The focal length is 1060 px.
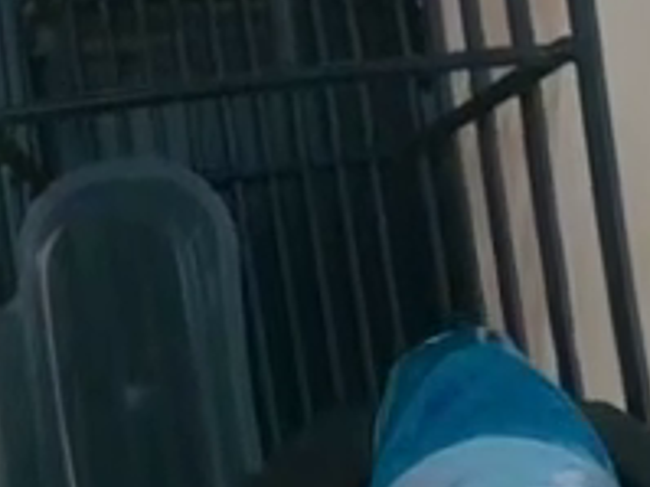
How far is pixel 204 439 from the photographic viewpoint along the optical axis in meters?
0.125

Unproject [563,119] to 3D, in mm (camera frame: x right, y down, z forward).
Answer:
(51, -26, 224)

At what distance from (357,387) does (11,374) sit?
96mm

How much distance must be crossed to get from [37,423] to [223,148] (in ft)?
0.299

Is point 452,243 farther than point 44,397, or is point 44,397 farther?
point 452,243

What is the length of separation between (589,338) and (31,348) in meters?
0.136

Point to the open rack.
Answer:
[276,89]

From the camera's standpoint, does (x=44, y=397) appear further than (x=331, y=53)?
No

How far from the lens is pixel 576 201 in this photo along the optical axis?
0.734 ft

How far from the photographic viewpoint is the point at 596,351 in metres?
0.223

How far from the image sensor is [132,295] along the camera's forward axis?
0.123 metres

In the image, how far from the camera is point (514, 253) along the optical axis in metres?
0.223

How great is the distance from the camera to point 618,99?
0.226 m

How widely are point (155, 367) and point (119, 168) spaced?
2.3cm

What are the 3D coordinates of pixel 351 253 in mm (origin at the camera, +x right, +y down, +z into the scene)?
(5, 2, 202)

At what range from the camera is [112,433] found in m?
0.122

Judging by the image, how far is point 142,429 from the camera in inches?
4.83
